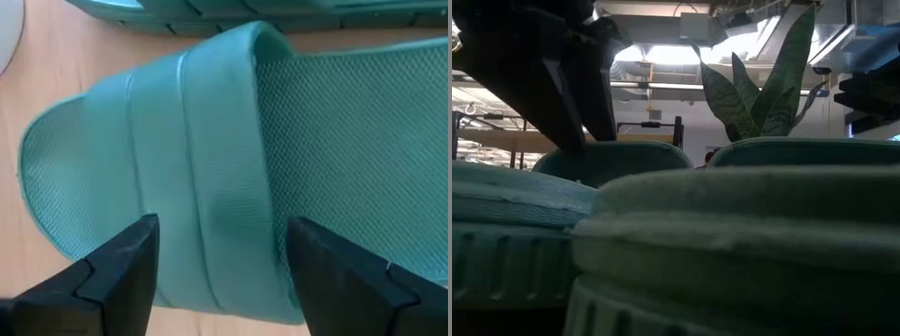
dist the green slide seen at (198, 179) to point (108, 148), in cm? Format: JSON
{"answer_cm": 4.1}
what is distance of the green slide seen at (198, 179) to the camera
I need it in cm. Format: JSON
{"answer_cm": 12.1}
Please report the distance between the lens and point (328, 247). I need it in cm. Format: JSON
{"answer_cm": 8.4}
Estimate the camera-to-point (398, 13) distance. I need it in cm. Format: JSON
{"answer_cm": 13.5}
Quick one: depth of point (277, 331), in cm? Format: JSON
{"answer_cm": 16.9}
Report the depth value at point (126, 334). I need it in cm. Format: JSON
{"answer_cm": 7.2}
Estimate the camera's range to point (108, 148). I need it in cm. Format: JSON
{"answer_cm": 13.6}
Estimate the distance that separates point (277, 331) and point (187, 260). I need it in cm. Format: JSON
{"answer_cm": 7.1}
